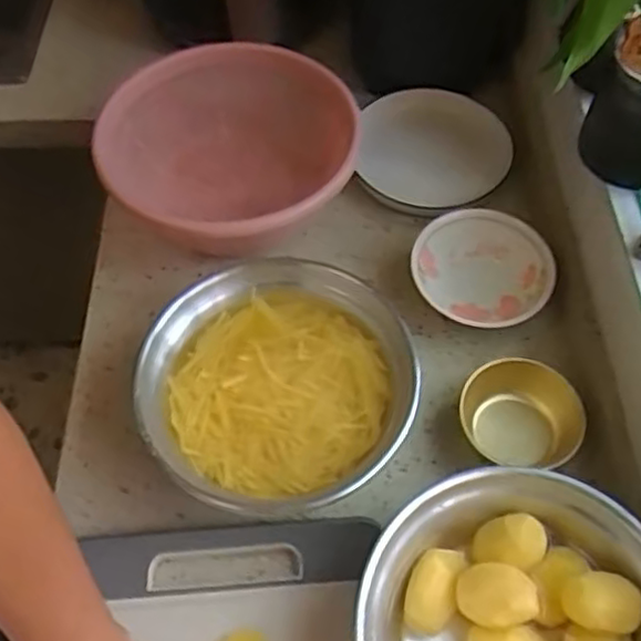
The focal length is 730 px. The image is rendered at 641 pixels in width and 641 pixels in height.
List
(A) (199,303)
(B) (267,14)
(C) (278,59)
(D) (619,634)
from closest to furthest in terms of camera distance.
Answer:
1. (D) (619,634)
2. (A) (199,303)
3. (C) (278,59)
4. (B) (267,14)

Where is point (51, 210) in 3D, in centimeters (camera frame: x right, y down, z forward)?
(-37.2, -15.2, 101.8)

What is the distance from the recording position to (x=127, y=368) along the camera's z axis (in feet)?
2.525

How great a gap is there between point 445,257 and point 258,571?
0.388 m

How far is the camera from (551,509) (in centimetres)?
61.7

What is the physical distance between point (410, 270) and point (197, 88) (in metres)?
0.347

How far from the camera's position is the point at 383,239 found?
870 mm

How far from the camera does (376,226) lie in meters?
0.871

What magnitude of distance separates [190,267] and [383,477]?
324 mm

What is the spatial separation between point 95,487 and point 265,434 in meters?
0.171

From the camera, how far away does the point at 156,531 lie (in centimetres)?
66.7

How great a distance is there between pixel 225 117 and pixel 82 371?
353 mm

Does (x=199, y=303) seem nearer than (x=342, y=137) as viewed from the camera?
Yes

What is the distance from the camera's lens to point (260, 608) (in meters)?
0.637

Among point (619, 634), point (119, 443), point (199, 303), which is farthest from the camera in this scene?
point (119, 443)

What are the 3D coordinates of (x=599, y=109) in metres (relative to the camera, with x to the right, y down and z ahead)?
(0.273, -0.207, 0.701)

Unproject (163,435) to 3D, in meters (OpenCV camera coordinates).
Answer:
(-0.136, 0.099, 0.638)

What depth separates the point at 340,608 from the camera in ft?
2.068

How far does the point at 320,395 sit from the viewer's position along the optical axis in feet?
2.274

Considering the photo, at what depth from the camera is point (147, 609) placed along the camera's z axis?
0.633 meters

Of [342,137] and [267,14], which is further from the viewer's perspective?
[267,14]

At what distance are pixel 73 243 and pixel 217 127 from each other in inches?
11.18

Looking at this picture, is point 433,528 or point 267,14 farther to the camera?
point 267,14
